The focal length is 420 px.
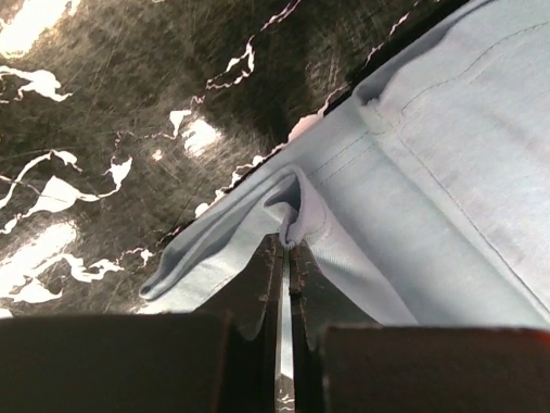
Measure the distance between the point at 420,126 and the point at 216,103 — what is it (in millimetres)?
80

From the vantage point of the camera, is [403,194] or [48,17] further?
[403,194]

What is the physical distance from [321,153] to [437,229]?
7.2 centimetres

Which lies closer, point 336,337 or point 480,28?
point 336,337

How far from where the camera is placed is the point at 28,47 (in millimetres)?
141

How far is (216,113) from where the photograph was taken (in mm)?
159

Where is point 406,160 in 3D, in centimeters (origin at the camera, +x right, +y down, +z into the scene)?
(5.4, -1.9, 17.2)

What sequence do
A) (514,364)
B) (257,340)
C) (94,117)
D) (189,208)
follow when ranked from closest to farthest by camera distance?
(514,364) → (257,340) → (94,117) → (189,208)

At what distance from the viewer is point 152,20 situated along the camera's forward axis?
138 millimetres

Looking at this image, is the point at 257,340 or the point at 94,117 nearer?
the point at 257,340

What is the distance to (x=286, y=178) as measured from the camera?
17.2 cm

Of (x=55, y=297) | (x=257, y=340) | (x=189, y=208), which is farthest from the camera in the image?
(x=55, y=297)

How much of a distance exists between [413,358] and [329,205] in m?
0.16

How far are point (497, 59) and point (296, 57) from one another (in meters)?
0.07

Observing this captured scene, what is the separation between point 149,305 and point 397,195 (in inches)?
5.25

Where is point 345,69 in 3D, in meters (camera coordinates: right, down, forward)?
(0.026, -0.050, 0.152)

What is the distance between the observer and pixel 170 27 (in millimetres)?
140

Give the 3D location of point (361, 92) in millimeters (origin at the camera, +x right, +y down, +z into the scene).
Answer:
(32, -42, 153)

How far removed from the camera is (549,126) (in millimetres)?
168

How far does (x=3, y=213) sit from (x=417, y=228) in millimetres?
181

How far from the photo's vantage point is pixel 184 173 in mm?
174

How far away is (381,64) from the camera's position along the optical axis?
151 millimetres

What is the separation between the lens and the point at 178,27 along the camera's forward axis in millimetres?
140
